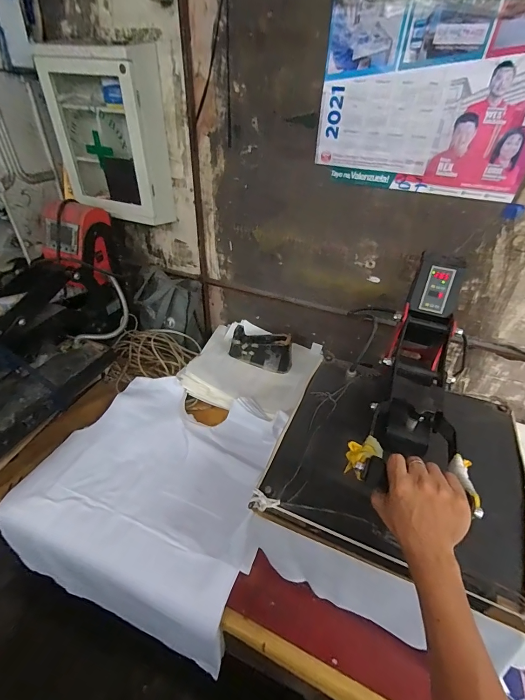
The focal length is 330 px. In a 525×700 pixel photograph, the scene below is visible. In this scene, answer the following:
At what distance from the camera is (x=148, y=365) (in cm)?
110.1

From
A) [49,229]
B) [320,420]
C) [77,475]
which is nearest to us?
[320,420]

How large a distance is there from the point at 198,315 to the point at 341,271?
1.816 ft

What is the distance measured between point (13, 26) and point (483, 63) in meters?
1.084

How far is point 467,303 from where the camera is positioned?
0.881 meters

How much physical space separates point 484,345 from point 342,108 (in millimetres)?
711

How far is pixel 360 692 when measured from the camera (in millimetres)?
538

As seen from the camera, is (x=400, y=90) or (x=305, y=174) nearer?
(x=400, y=90)

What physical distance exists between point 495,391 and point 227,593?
0.906 meters

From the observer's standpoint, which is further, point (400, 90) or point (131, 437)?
point (131, 437)

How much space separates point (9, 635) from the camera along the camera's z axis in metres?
1.288

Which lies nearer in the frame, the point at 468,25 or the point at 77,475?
the point at 468,25

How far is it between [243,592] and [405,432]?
436mm

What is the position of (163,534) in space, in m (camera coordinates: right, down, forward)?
(-0.208, 0.388, 0.696)

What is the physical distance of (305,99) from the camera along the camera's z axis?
2.516 ft

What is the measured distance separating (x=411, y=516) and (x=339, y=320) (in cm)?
78.2

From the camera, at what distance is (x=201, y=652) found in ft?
2.106

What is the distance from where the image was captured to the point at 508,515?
0.500 metres

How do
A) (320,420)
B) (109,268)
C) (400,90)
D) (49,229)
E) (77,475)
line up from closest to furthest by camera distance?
(320,420)
(400,90)
(77,475)
(49,229)
(109,268)

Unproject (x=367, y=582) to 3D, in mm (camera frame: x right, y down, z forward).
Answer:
(193, 425, 606)

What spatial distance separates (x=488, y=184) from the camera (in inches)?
28.72

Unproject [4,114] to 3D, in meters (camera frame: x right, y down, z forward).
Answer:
(-0.691, -0.631, 0.888)

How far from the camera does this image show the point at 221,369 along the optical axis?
1064 millimetres
